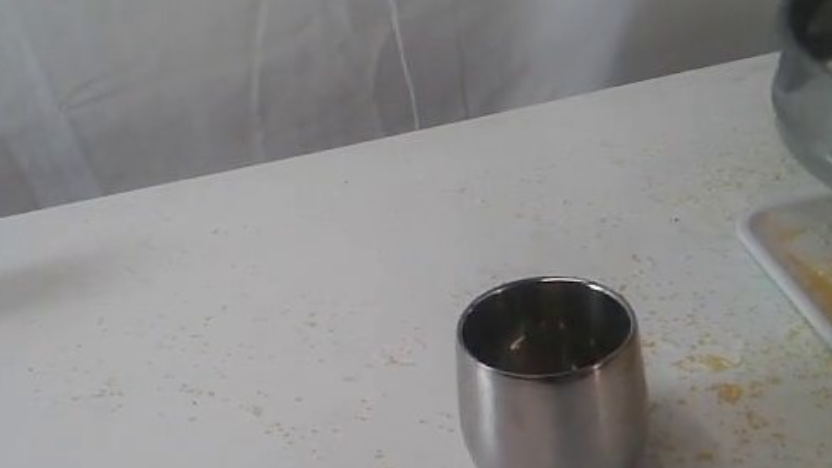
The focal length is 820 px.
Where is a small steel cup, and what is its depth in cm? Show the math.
Location: (549, 390)
Edge pixels: (458, 394), (646, 394)
Apparent size = 646 - 458 = 188 px
True size: about 6.9 cm
Distance = focal length * true size / apparent size = 820 * 6.9 / 188 = 30.1 cm
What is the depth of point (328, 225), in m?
0.586
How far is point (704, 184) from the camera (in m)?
0.534
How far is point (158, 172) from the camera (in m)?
0.783
